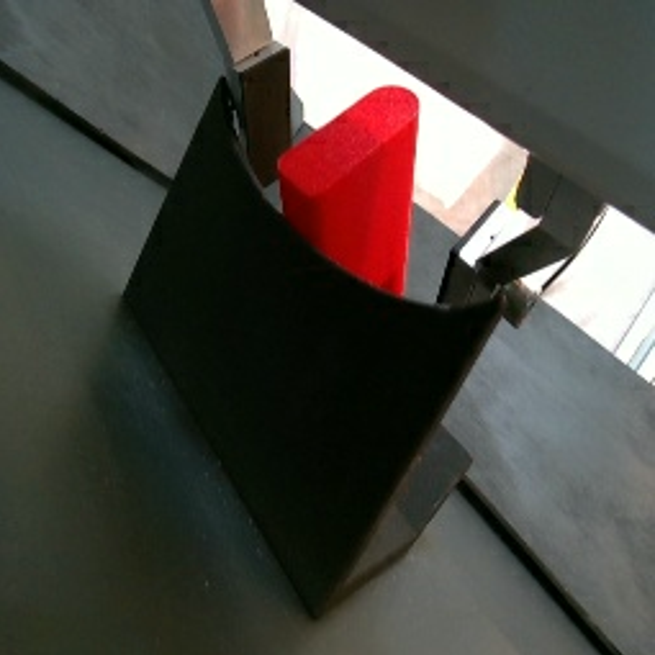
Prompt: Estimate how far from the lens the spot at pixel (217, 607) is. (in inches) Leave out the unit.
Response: 3.3

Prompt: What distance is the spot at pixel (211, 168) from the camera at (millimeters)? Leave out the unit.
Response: 143

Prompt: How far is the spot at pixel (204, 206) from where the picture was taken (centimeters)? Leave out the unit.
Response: 14.2

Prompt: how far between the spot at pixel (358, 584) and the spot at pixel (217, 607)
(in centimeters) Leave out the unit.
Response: 5.0

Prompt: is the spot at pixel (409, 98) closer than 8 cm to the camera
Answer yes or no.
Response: no

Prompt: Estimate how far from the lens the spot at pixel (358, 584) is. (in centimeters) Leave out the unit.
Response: 11.9

